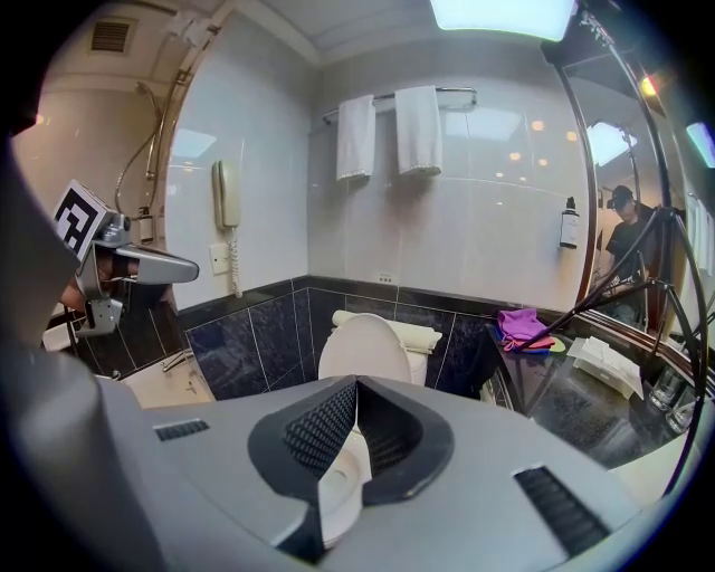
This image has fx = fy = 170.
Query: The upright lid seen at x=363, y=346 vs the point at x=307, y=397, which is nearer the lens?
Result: The point at x=307, y=397 is nearer the lens.
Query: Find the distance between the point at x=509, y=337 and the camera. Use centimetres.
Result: 39.1 centimetres, roughly.
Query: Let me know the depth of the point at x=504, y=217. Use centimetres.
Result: 42.6 centimetres or so.
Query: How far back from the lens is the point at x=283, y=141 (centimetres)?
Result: It's 53.1 centimetres away.
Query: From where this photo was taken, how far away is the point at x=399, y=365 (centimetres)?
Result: Its depth is about 49.0 centimetres.
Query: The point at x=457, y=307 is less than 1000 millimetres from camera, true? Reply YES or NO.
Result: YES
